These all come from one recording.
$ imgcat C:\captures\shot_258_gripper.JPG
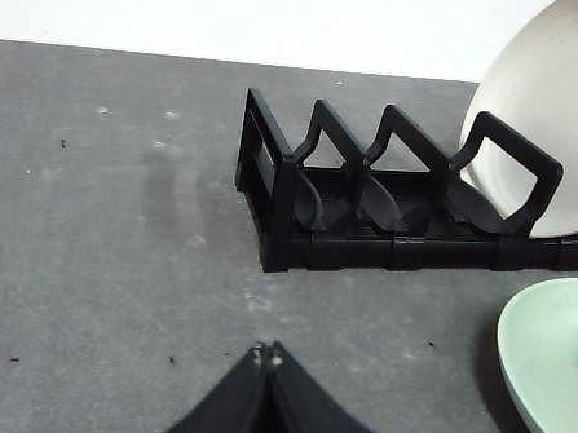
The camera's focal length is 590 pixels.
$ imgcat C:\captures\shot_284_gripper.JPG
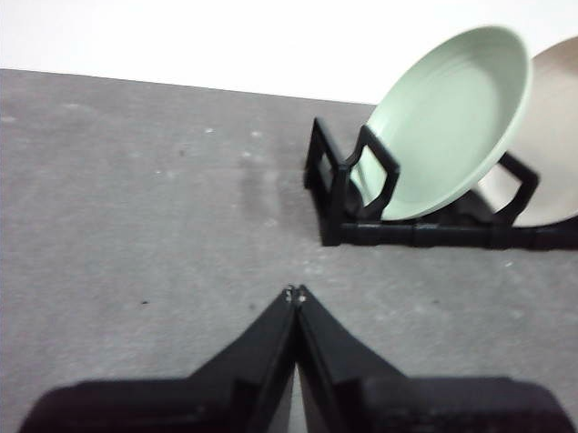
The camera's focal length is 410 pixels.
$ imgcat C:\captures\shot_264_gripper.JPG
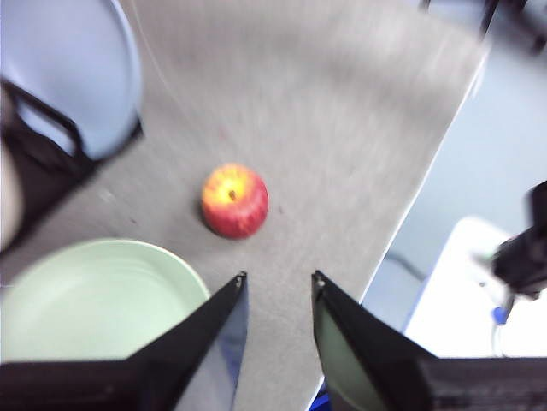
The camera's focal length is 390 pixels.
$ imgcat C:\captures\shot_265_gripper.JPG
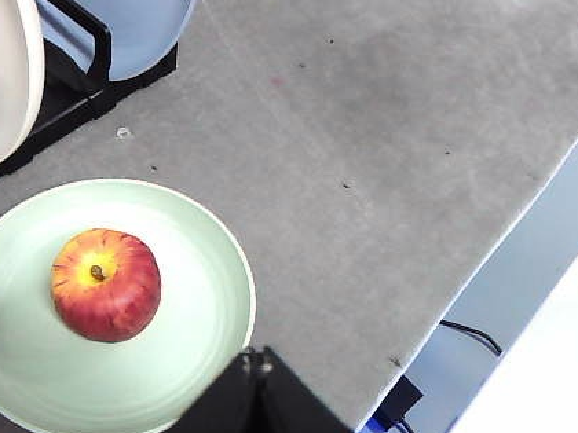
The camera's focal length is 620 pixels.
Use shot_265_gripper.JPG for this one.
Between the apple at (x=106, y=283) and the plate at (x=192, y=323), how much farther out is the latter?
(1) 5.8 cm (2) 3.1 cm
(1)
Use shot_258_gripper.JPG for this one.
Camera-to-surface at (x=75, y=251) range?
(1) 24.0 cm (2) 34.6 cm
(2)
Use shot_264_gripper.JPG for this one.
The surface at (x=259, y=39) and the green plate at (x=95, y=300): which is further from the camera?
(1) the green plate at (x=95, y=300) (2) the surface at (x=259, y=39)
(2)
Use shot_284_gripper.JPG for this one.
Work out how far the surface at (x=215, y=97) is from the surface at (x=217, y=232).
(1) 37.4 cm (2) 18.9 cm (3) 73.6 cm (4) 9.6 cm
(1)
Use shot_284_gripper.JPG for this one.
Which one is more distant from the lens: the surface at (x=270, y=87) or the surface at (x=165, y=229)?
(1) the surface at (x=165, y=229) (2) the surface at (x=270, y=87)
(2)
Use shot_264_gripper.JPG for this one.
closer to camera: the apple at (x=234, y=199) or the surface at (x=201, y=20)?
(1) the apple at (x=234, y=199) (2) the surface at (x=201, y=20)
(1)
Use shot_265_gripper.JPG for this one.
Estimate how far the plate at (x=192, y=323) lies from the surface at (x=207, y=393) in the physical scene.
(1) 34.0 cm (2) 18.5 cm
(1)
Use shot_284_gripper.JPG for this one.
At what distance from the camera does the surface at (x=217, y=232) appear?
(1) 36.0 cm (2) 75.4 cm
(1)
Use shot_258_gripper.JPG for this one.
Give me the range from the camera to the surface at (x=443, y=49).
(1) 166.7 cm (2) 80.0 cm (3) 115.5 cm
(2)
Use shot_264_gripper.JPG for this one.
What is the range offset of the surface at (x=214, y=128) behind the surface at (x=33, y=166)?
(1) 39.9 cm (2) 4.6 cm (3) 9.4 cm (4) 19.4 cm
(3)
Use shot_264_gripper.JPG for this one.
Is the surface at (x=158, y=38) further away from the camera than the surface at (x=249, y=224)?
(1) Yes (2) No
(1)
